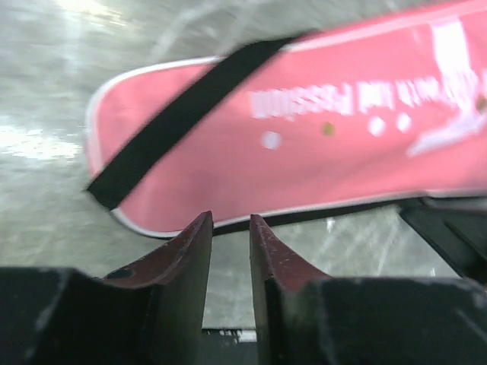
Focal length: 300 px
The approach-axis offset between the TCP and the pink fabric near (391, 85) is 3.9 inches.
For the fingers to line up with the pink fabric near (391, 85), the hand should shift 4.2 inches to the right.
